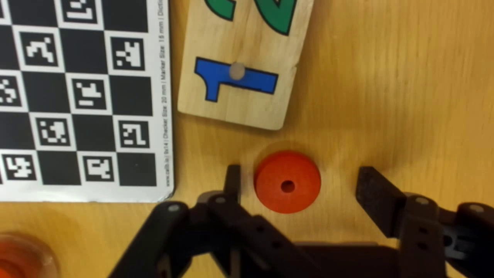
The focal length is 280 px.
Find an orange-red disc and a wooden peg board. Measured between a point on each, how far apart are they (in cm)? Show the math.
Orange-red disc: pixel (288, 182), depth ~ 15.7 cm
Wooden peg board: pixel (231, 112), depth ~ 14.0 cm
Gap across the image ~ 4.8 cm
Depth gap = 15.7 - 14.0 = 1.7 cm
Straight-line distance = sqrt(gap across the image**2 + depth gap**2) = sqrt(4.8**2 + 1.7**2) = 5.1 cm
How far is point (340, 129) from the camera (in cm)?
15.3
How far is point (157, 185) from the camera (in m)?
0.16
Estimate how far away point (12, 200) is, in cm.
15.4
